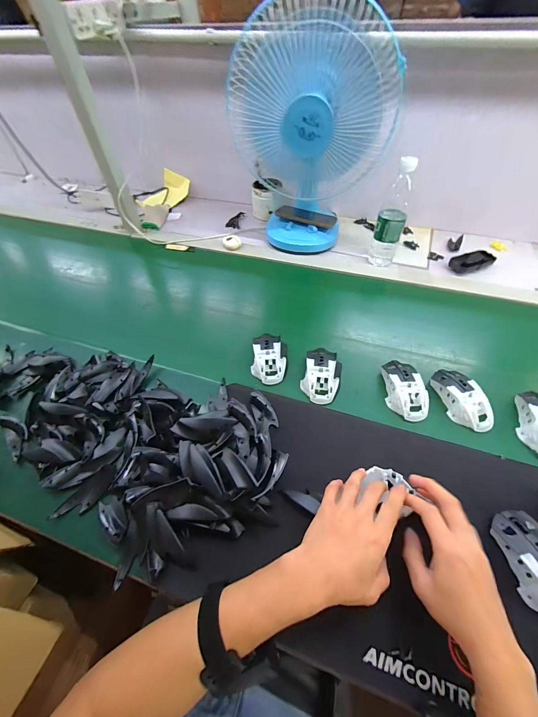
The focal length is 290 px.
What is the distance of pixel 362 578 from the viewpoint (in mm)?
286

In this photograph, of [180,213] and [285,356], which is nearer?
[285,356]

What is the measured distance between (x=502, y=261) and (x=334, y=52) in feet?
1.935

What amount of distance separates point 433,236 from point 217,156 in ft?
3.006

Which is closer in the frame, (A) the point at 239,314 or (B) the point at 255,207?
(B) the point at 255,207

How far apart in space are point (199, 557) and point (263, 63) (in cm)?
79.1

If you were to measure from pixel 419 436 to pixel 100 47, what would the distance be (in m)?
1.113

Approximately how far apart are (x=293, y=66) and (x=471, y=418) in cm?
67.2

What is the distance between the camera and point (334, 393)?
0.509 metres

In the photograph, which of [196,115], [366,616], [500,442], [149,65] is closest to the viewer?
[366,616]

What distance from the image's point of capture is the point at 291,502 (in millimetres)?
419

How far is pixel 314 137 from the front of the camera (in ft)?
1.872

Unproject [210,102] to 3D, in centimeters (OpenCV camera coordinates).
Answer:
(-21.0, -92.6, 105.7)

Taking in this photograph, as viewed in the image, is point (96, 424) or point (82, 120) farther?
point (82, 120)

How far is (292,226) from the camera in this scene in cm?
77.7

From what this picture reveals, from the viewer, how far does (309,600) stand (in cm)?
26.7

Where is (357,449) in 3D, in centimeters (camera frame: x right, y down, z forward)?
(13.7, 14.2, 45.4)

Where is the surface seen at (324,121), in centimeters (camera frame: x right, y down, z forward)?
(10.4, -44.2, 54.5)

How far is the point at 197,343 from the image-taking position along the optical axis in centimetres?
128.0

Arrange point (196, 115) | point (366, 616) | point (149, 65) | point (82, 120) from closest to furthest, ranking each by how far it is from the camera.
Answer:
point (366, 616)
point (82, 120)
point (149, 65)
point (196, 115)

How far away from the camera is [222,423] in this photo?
429 mm

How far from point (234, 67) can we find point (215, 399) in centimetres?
60.5

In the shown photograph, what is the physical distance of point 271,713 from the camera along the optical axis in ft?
1.261
